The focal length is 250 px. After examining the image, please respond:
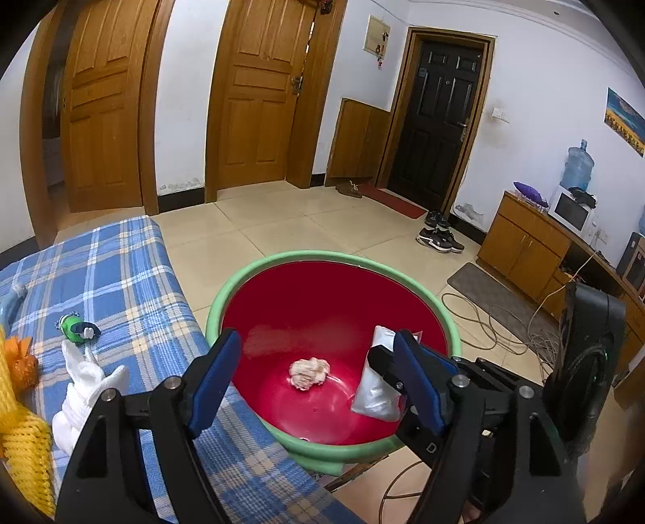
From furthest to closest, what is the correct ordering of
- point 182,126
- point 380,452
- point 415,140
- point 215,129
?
1. point 415,140
2. point 215,129
3. point 182,126
4. point 380,452

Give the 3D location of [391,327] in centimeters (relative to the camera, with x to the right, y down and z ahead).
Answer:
(9.7, 8.2, 31.8)

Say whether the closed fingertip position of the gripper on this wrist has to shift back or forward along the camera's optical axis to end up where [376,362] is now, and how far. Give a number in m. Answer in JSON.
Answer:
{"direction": "forward", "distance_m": 0.024}

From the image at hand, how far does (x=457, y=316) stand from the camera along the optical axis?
108.9cm

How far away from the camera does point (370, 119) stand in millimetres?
2122

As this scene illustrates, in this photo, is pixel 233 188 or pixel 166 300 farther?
pixel 233 188

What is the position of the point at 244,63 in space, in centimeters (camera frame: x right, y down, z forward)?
(-55.8, -151.7, 133.1)

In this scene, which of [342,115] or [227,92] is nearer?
[227,92]

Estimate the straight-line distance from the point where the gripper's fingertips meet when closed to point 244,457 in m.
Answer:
0.088

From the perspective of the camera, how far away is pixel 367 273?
1.039 feet

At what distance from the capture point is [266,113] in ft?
5.764

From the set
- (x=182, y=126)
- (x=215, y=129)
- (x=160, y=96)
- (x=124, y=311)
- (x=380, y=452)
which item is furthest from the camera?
(x=215, y=129)

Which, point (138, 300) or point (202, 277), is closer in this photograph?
point (138, 300)

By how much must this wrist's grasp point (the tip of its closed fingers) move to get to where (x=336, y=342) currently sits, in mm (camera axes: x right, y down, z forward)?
(28, 88, 257)

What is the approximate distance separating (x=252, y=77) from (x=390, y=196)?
5.844 feet

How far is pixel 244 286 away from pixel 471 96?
2655mm

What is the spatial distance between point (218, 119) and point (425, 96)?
2.093m

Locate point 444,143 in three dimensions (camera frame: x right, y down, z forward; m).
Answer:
(1.255, -1.233, 2.031)

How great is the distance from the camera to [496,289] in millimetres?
1357

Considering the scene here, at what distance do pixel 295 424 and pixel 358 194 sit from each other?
214.2cm

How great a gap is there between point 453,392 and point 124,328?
0.220 meters

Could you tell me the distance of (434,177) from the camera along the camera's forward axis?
7.365ft

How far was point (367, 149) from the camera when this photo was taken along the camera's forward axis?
2.356 metres

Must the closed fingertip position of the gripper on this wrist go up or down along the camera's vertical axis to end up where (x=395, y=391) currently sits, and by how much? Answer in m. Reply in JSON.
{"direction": "down", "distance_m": 0.053}

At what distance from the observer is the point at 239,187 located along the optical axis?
1.950 metres

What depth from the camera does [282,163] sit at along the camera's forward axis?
2.175 meters

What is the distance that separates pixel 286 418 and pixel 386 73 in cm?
280.0
